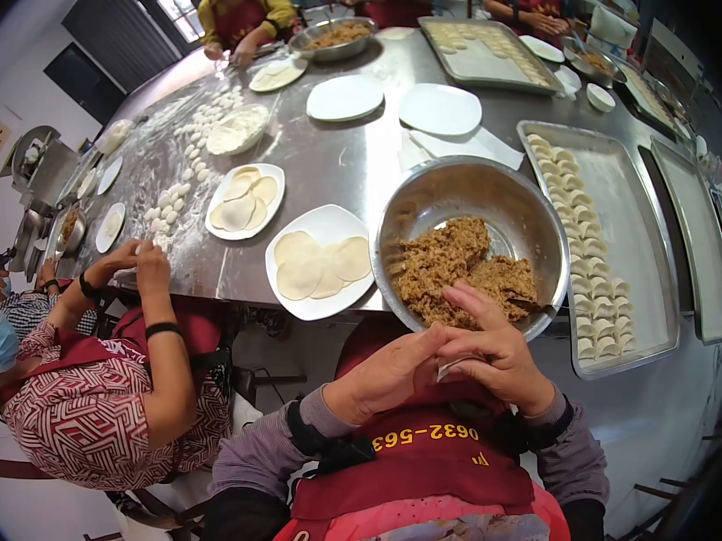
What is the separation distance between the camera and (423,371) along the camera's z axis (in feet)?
0.90

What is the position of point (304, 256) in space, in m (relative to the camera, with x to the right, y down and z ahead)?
(-0.092, -0.023, 0.446)

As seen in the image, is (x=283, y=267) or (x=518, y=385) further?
(x=283, y=267)

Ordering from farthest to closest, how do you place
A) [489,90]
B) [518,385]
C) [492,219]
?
[489,90], [492,219], [518,385]

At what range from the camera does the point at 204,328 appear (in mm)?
507

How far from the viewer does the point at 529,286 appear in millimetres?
348

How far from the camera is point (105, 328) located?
704mm

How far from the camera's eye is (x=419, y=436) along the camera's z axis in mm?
302

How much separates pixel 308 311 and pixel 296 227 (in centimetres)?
14.9

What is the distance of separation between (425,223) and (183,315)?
0.53 m

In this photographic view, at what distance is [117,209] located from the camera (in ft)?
1.99

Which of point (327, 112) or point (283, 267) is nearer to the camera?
point (283, 267)

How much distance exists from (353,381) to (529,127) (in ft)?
1.85

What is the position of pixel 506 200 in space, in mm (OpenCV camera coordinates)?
(242, -115, 402)

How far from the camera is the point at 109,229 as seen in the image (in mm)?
587

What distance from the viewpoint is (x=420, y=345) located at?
232 mm

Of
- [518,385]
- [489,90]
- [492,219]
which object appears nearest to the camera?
[518,385]

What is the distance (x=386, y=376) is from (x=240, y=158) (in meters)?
0.59

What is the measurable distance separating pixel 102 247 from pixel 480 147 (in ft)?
3.48

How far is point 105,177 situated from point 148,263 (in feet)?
2.60

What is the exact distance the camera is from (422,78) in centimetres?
57.1

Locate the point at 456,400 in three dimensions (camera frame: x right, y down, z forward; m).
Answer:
(0.143, 0.188, 0.355)
